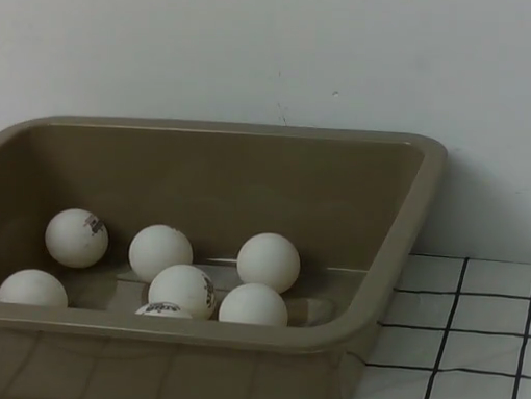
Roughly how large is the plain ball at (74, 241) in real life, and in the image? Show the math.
Actual size ≈ 3.8 cm
Edges: (63, 263), (89, 212)
Size in the image = √((89 - 63)² + (263 - 212)²) = 57 px
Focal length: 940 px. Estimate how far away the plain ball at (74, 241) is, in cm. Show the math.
Distance = focal length · actual size / size in the image = 940 · 3.8 / 57 = 62.7 cm
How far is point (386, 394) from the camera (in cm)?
53.1
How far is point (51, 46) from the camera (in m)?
0.630
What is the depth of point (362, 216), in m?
0.614
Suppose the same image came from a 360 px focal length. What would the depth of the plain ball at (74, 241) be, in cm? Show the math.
Distance = focal length · actual size / size in the image = 360 · 3.8 / 57 = 24.0 cm
